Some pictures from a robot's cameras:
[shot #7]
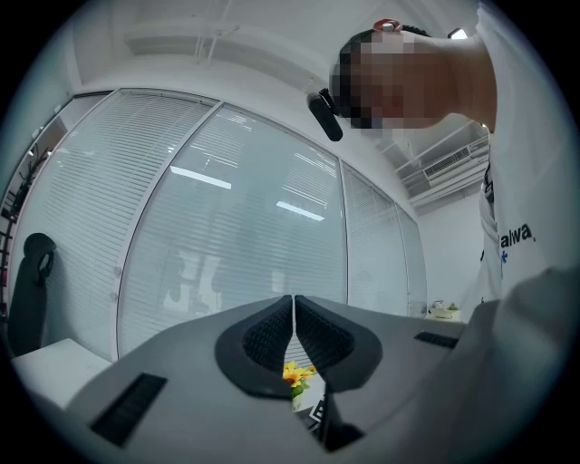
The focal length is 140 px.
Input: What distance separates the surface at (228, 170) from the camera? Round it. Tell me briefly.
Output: Close to 60 centimetres.
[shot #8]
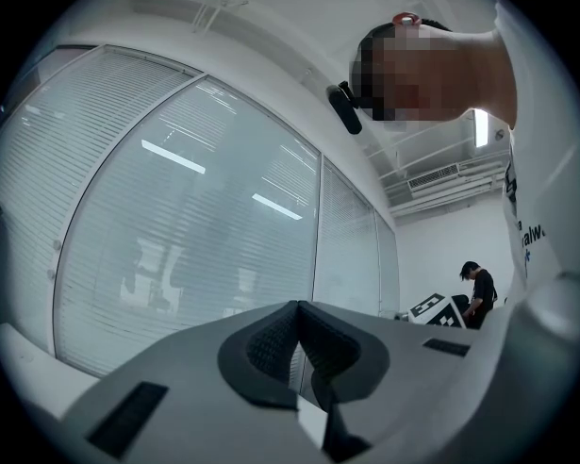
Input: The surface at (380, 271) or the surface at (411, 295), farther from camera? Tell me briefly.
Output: The surface at (411, 295) is the farther one.
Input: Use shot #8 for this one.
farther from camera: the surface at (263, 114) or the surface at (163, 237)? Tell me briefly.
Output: The surface at (263, 114), I'd say.
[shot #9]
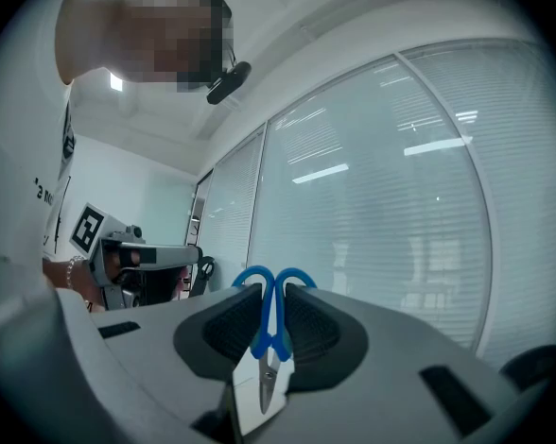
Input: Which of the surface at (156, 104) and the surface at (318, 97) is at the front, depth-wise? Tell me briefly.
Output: the surface at (318, 97)
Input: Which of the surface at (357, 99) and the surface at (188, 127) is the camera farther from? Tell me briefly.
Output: The farther one is the surface at (188, 127).
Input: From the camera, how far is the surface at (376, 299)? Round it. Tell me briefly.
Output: The camera is 39 centimetres from the surface at (376, 299).
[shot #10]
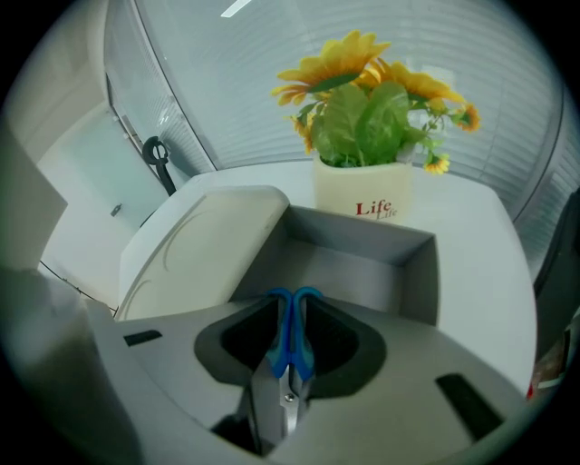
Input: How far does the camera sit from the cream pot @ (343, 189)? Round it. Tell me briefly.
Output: I'd estimate 12 centimetres.
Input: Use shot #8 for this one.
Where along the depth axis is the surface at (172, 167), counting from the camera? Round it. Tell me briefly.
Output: It's roughly 43 centimetres from the lens.
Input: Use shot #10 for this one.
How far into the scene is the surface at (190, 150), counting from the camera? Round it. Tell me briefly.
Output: 55 centimetres or so.
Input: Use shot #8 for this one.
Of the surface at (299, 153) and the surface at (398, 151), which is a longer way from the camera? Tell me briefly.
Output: The surface at (398, 151) lies farther out.
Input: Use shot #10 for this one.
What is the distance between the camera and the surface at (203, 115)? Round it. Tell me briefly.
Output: That's 36 centimetres.
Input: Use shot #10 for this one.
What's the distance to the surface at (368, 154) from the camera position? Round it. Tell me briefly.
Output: I'd estimate 10 centimetres.
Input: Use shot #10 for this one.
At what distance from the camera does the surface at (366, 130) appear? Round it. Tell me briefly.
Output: The camera is 8 centimetres from the surface at (366, 130).
